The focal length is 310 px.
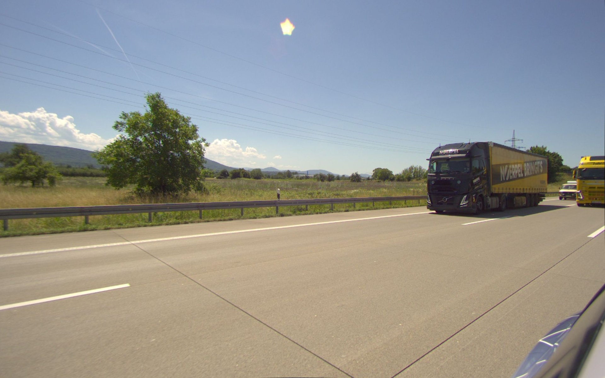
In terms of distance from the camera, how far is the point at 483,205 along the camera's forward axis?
16596 mm

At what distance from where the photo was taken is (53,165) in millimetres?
42823

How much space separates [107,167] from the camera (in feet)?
73.9

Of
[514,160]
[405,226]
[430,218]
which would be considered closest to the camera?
[405,226]

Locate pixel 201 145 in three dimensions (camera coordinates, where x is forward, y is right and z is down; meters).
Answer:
(28.15, -8.75, -3.50)

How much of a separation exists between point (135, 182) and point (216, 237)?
1518cm

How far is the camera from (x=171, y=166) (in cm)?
2450

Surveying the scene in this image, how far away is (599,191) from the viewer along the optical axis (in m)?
23.7

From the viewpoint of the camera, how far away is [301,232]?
31.8 feet

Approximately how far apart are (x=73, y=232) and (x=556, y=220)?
18358mm

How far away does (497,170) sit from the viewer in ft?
59.0

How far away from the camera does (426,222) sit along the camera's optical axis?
40.6 ft

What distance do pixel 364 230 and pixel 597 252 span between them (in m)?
5.54

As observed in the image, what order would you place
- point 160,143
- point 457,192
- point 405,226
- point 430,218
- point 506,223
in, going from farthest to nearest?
point 160,143, point 457,192, point 430,218, point 506,223, point 405,226

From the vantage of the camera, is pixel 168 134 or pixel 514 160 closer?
pixel 514 160

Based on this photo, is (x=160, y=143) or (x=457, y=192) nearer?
(x=457, y=192)

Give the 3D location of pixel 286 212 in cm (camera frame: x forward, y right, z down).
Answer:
(1770, -68, 148)

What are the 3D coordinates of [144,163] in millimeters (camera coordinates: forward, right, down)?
(24004, -11819, -1658)

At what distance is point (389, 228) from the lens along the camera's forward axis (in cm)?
1066

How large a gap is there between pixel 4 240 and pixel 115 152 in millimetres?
16315

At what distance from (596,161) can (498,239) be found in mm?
23462

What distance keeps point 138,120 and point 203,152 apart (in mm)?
5755
